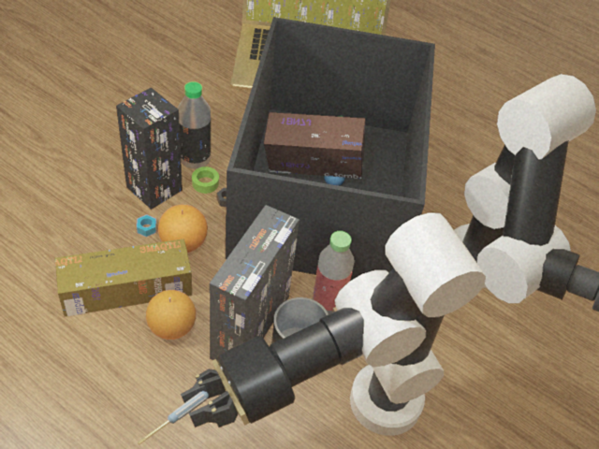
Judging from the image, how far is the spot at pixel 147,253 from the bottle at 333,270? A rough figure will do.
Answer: Roughly 0.3 m in a straight line.
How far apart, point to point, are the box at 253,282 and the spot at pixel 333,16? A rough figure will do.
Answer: About 0.9 m apart.
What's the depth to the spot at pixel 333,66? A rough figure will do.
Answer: Maybe 1.5 m.
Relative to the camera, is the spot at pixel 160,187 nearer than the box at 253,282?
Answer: Nope.
